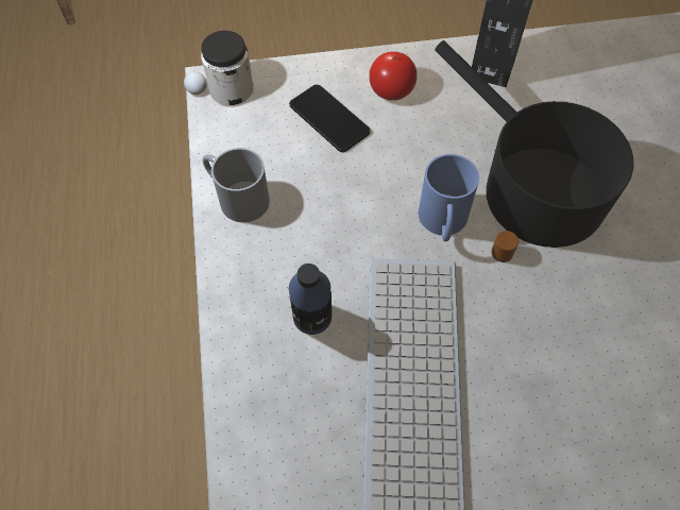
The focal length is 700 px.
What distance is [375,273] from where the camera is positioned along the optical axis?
1.052 m

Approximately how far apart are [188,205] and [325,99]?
2.687ft

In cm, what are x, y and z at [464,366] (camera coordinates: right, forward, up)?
(17.8, 99.5, -15.9)

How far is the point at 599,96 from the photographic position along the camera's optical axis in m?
1.239

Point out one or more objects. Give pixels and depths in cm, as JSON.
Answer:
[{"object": "phone", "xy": [329, 118], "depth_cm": 120.6}, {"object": "mug", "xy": [239, 175], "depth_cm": 113.1}, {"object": "jar", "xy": [226, 67], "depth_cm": 115.0}]

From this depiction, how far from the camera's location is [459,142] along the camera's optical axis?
118.9 cm

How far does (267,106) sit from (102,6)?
4.561 ft

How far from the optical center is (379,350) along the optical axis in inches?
38.93

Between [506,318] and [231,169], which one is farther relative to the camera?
[231,169]

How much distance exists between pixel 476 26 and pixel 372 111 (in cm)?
121.5

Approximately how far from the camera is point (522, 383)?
98.2 cm

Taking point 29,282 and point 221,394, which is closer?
point 221,394

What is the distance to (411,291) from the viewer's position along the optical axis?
103.3 centimetres

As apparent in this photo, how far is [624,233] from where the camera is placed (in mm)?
1101

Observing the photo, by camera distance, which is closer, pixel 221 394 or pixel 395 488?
pixel 395 488

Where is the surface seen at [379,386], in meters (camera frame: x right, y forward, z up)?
(0.055, 0.963, -0.182)

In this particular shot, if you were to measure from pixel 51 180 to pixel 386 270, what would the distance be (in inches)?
51.31

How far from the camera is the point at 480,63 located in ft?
4.005
